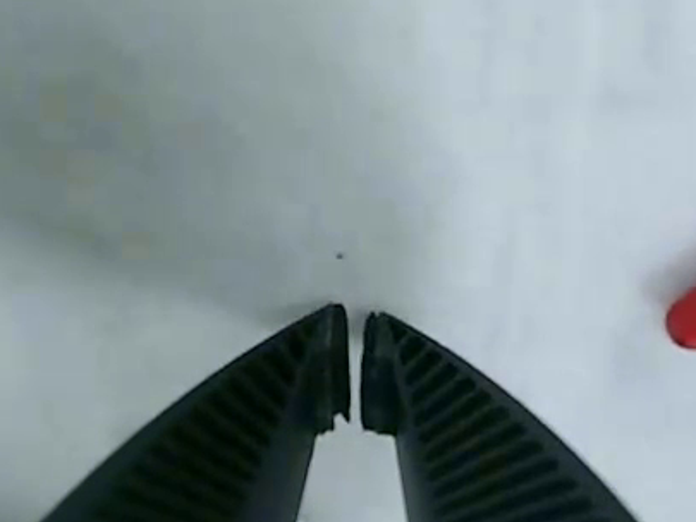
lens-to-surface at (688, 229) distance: 10.7 cm.
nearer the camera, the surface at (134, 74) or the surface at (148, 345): The surface at (134, 74).
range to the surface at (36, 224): 12.1 cm.
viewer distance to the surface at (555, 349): 12.2 cm.
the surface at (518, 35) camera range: 9.5 cm.
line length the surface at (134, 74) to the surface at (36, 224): 3.1 cm.
